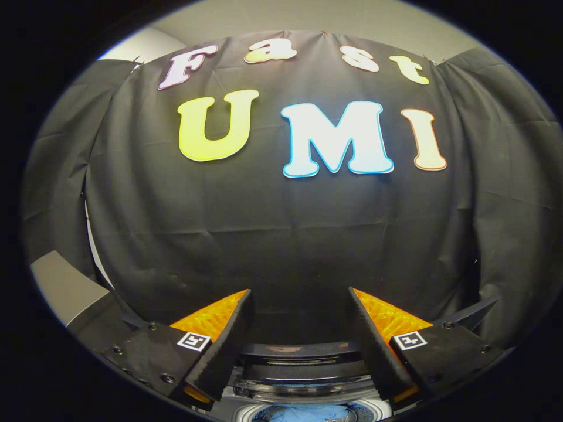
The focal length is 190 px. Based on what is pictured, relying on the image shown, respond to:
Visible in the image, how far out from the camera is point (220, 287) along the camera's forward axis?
65.6 cm

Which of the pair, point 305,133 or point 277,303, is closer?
point 305,133

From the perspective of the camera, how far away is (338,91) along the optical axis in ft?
1.803

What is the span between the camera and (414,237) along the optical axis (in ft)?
1.871

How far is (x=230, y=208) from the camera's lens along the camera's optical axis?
630 millimetres

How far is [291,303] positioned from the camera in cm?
64.1

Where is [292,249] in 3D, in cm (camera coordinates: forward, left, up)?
(62.1, -3.4, -14.5)

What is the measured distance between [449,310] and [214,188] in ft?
3.971

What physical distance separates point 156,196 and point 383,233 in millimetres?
827

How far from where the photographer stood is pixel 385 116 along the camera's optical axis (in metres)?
0.539

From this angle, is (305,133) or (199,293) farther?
(199,293)

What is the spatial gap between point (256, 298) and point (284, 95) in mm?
864

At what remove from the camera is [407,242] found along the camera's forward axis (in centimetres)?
57.5

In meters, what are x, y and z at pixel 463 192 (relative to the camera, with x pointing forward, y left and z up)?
(0.513, -0.732, 0.101)

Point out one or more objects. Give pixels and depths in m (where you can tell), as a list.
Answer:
- grey ledge (61, 283)
- washing machine (305, 375)
- black cloth wall (299, 235): 0.614 m

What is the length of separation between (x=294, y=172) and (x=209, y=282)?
0.556m

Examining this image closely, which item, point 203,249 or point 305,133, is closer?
point 305,133

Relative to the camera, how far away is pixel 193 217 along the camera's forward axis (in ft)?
2.081
